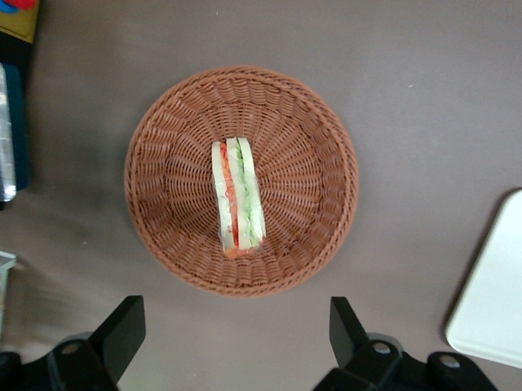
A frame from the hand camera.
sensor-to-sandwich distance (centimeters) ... 36.4
